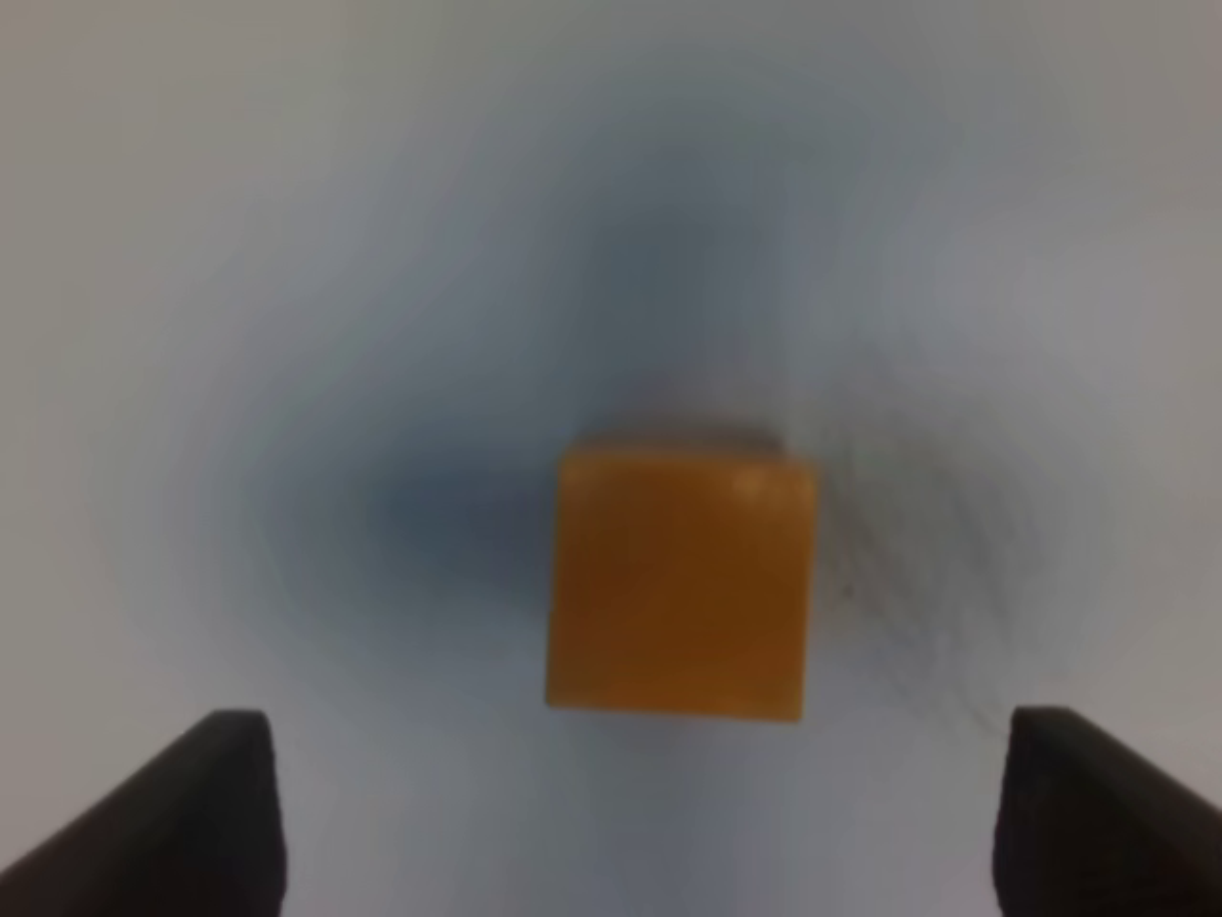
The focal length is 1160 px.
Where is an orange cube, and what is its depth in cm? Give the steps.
Location: (676, 581)
Opposite edges: (554, 560), (813, 577)
Size in the image = √((813 − 554)² + (577 − 560)²) = 260 px
True size ≈ 4.3 cm
Depth = focal length × true size ÷ size in the image = 1160 × 4.3 ÷ 260 = 19.2 cm
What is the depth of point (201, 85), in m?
0.231
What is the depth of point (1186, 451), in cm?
22.4
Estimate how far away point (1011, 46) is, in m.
0.222
